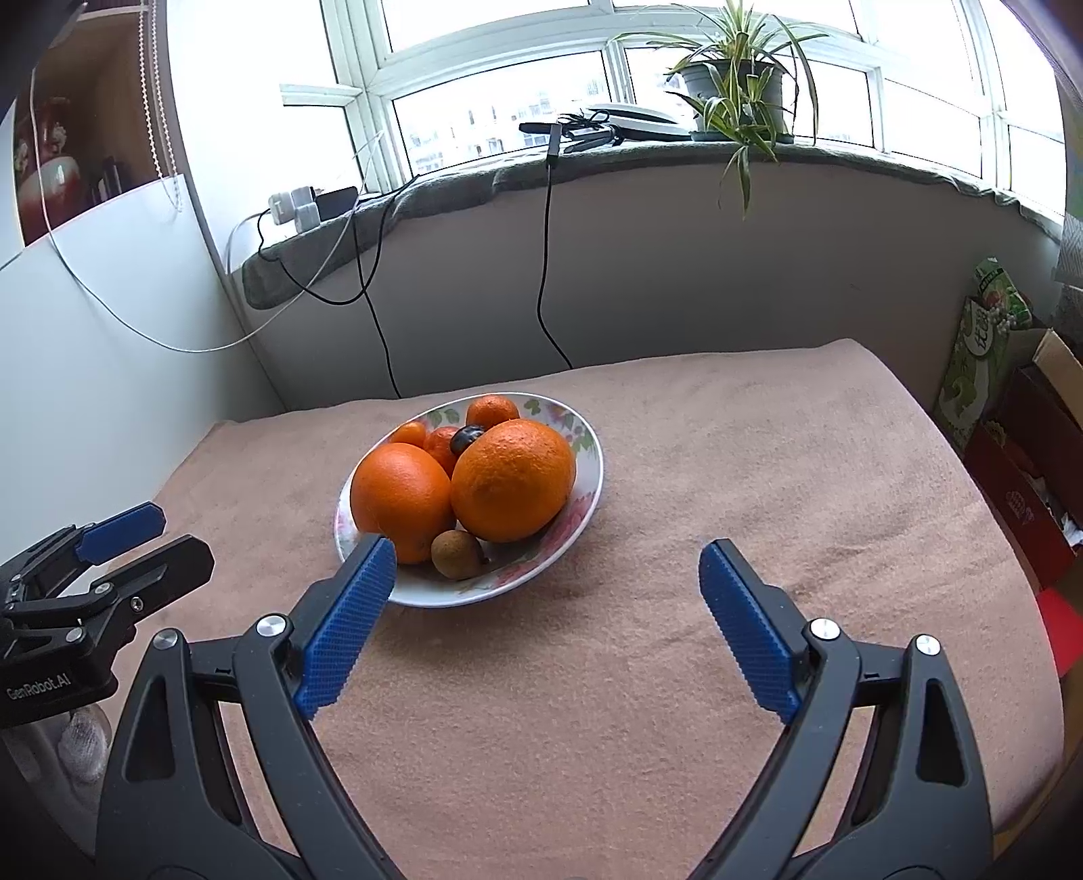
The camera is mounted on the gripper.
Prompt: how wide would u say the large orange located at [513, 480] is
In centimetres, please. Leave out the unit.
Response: 6.9

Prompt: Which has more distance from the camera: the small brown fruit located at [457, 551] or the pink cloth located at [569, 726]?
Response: small brown fruit

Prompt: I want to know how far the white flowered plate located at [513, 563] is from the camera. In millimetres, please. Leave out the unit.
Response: 213

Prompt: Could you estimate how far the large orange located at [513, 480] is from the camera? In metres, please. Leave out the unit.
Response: 0.196

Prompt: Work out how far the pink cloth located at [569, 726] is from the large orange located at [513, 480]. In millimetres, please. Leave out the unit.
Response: 120

